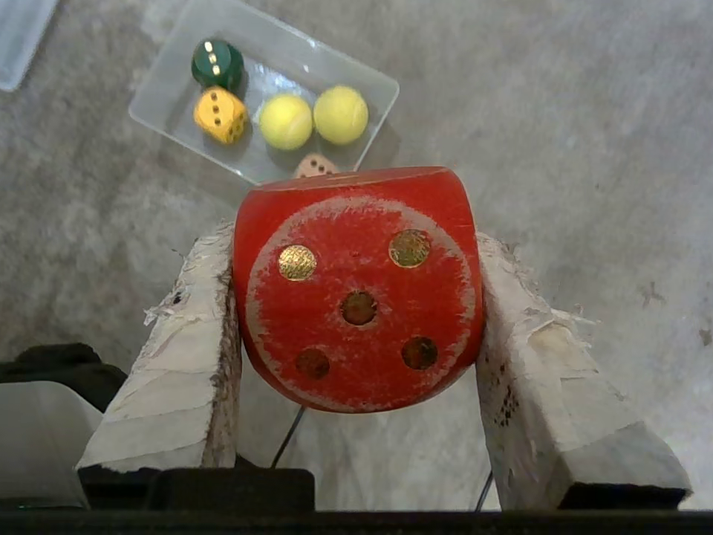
distance from camera to point 661,212 (cm) ... 63
range to point 673,400 (cm) ... 63
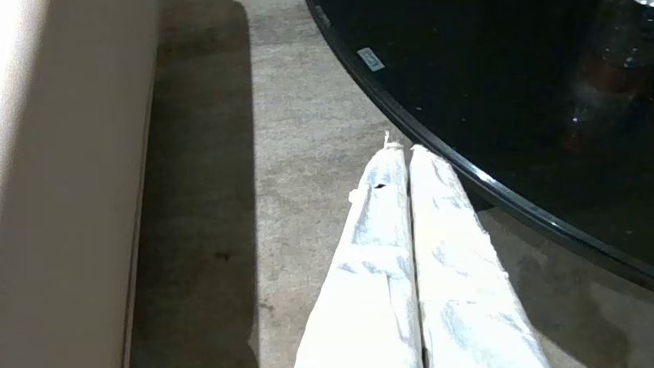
distance from camera to the black round table at 566,93 (cm) ... 37
range to point 357,73 (cm) ... 40
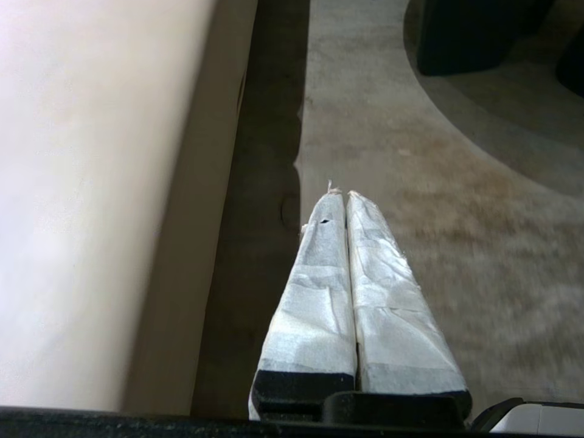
distance from camera to the beige sofa at 69,183 (cm) ... 33
range to point 152,90 (cm) ... 39
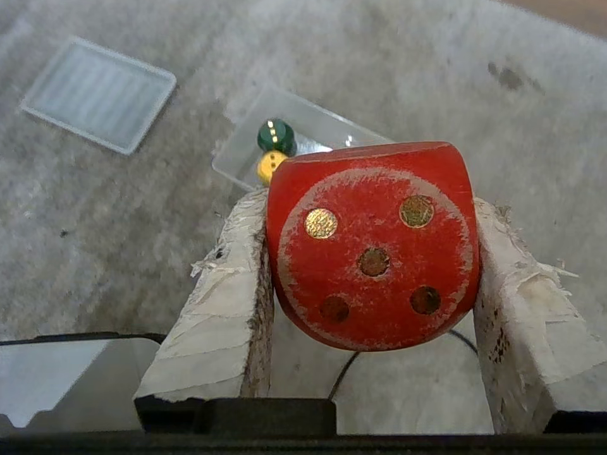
distance from camera to point 545,159 (cm) ... 67
range to point 45,294 (cm) ... 74
